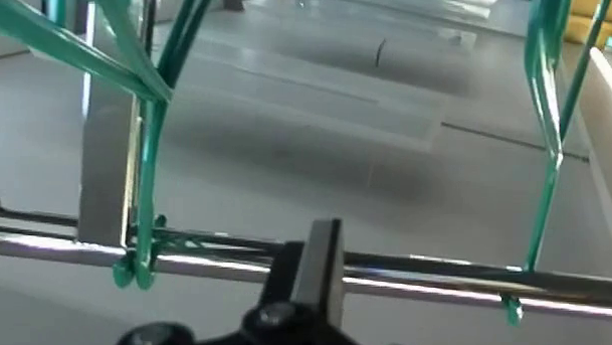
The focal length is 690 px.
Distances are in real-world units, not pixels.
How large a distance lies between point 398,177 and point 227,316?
1861 millimetres

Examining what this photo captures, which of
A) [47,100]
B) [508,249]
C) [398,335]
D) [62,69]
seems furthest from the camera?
[62,69]

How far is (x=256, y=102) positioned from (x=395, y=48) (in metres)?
4.170

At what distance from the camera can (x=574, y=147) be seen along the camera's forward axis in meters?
5.110

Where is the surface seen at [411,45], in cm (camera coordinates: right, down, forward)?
(118.3, -140.9, 751.9)

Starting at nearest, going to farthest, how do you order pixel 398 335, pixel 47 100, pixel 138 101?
pixel 138 101, pixel 398 335, pixel 47 100

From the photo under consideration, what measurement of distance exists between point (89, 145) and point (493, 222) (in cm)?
351.5

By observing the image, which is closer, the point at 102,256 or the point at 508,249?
the point at 102,256

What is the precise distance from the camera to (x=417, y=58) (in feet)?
23.669

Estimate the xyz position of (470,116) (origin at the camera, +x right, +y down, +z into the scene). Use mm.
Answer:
(1366, -466, 5543)

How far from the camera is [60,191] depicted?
10.997 ft

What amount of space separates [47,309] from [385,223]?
2.030m

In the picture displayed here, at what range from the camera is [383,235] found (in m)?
3.360

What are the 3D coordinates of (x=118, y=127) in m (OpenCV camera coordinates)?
(-0.093, -0.023, 0.359)

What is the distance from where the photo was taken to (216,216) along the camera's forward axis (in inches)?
130.72

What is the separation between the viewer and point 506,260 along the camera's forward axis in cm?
327.5

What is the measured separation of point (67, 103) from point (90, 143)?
4.385 m

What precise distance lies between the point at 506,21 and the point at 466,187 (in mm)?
4603

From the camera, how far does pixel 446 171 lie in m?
4.351

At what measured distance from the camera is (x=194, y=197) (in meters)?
3.508

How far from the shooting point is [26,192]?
330.9 cm

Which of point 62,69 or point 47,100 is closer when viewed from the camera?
point 47,100

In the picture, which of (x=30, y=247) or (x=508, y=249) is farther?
(x=508, y=249)
